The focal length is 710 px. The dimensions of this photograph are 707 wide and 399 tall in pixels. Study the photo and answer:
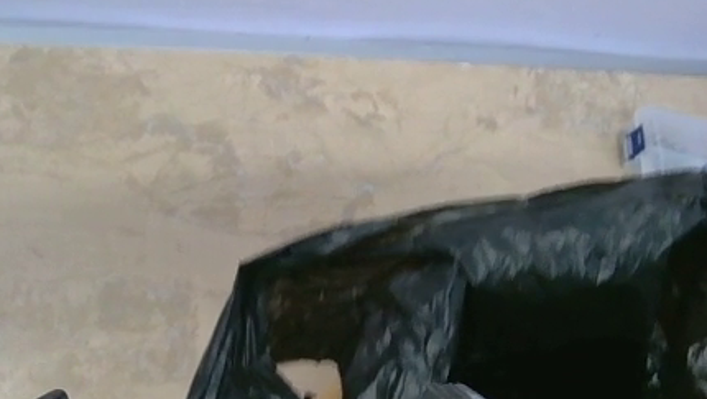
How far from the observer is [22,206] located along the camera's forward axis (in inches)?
20.13

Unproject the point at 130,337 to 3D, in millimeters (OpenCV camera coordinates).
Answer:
(-161, 99, 492)

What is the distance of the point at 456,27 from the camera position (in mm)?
754

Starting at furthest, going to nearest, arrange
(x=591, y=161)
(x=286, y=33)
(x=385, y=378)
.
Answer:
(x=591, y=161), (x=286, y=33), (x=385, y=378)

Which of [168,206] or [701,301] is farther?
[168,206]

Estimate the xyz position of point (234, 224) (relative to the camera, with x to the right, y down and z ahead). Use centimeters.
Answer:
(-9.7, 2.0, 56.5)

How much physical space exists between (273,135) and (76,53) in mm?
179

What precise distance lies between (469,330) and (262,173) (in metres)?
0.374

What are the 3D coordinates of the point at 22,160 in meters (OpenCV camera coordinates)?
(-0.254, -0.030, 0.528)

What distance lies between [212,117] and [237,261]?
13.5cm

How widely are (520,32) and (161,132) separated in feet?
1.334

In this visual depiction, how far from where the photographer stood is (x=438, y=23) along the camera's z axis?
744 millimetres

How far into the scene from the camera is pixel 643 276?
271 millimetres

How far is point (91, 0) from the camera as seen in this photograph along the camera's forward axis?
0.605 metres

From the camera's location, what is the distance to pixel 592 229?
0.868 feet

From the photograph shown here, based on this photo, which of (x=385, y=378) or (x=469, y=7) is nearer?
(x=385, y=378)

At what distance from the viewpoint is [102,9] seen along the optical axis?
61.5cm

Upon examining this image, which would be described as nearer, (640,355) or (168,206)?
(640,355)

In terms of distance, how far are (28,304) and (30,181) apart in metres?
0.100

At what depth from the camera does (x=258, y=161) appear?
602 mm

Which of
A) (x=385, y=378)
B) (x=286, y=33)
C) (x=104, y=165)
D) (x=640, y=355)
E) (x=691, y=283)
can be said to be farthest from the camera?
(x=286, y=33)

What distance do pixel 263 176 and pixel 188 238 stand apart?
0.292 feet

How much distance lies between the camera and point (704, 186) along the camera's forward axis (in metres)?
0.292
